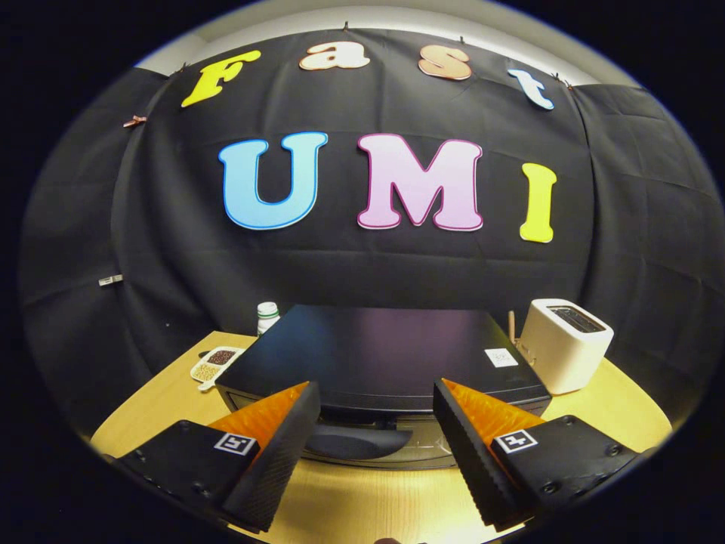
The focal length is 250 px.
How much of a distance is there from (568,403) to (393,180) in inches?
29.04

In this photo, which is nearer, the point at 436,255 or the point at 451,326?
the point at 451,326

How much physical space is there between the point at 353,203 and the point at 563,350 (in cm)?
63.1

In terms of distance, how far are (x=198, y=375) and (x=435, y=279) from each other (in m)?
0.681

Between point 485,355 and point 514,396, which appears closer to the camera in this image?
point 514,396

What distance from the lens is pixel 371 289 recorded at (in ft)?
2.312

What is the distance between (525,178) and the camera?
63.0 centimetres

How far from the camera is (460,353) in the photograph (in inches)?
9.26

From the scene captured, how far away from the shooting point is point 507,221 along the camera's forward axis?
66.7 centimetres

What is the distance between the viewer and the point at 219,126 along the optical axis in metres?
0.549

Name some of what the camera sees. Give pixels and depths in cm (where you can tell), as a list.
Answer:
- black toaster oven [381, 351]: 24.9 cm
- dark curved handle [358, 443]: 14.3 cm
- white pop-up toaster [566, 344]: 31.8 cm
- wooden table [373, 502]
- green cap [266, 312]: 42.7 cm

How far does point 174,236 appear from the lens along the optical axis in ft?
2.046

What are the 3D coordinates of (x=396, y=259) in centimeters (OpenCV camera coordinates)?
(9.3, -4.0, 68.6)

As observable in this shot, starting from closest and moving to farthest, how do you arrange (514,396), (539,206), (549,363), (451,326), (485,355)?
(514,396) < (485,355) < (451,326) < (549,363) < (539,206)

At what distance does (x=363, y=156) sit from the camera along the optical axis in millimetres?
610

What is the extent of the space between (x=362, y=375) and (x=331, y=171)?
59.4 cm

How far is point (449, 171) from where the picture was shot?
2.054 feet

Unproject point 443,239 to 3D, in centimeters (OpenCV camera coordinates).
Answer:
(23.0, -11.0, 67.5)
